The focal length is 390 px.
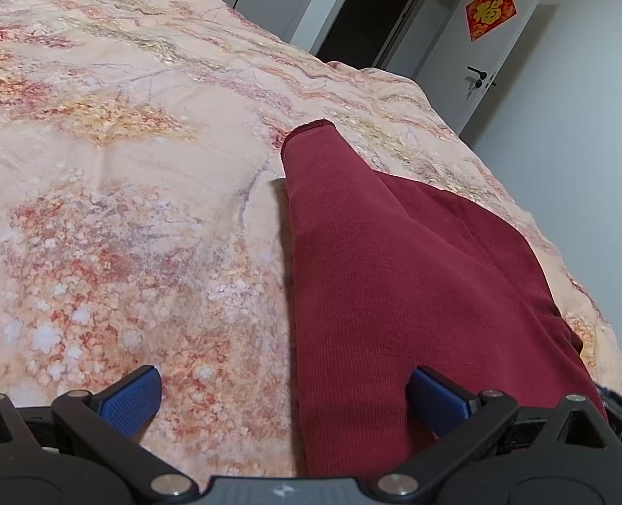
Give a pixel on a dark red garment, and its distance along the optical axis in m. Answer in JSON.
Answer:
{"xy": [391, 273], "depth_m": 0.182}

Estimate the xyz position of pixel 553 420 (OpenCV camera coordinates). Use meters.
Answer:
(0.061, 0.040, 0.075)

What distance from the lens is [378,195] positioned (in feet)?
0.779

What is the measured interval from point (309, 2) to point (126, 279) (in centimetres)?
291.5

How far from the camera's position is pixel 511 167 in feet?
7.015

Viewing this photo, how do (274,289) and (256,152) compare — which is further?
(256,152)

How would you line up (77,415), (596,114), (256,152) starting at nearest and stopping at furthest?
(77,415), (256,152), (596,114)

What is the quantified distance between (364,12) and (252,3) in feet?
5.588

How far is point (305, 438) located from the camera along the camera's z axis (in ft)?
0.469

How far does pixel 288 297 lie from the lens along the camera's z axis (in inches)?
8.58

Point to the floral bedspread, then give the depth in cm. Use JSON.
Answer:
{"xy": [73, 179], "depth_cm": 20.2}

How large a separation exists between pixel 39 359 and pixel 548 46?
9.577 feet

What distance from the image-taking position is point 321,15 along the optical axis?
248.8 cm

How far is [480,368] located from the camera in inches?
6.40

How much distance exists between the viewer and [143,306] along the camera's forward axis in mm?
164

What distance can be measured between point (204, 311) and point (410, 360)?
0.098 m

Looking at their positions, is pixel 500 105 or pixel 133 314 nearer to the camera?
pixel 133 314

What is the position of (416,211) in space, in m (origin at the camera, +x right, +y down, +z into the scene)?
(0.082, -0.032, 0.297)

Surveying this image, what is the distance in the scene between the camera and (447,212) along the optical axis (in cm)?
31.5
